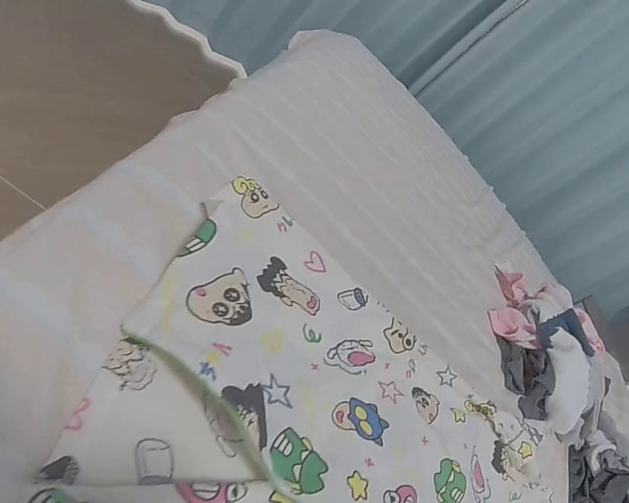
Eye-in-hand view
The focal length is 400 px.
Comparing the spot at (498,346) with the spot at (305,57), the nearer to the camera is the spot at (498,346).
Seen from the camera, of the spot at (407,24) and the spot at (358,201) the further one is the spot at (407,24).
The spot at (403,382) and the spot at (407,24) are 130.4 cm apart.
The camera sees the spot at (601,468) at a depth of 64.1 cm.
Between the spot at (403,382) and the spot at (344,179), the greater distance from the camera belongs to the spot at (344,179).
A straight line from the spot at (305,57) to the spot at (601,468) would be 101.7 cm long.
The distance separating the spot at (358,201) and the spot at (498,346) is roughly 34.0 cm.
